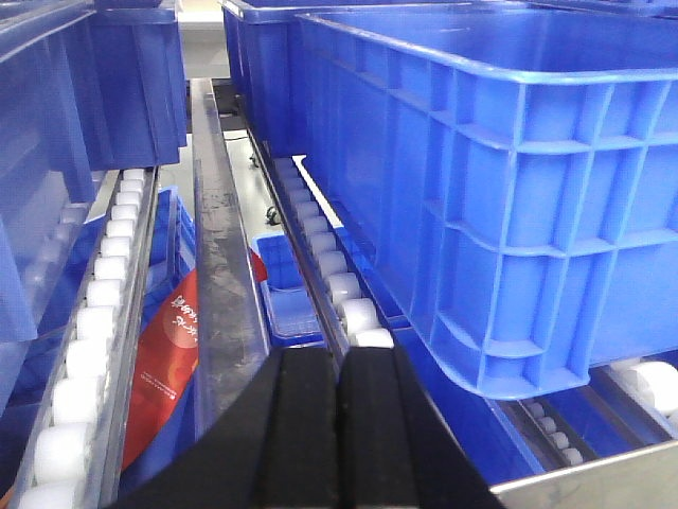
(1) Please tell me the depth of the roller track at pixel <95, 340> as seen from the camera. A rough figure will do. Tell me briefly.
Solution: I'd say 319mm.
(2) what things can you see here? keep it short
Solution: blue plastic bins, white rollers, metal rails, a red packet, dark gripper fingers
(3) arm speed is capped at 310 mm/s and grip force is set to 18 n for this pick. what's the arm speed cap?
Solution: 310 mm/s
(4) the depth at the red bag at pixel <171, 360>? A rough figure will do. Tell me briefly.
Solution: I'd say 789mm.
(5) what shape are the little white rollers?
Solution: they're short cylinders lined up in rows.
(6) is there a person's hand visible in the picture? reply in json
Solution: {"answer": false}
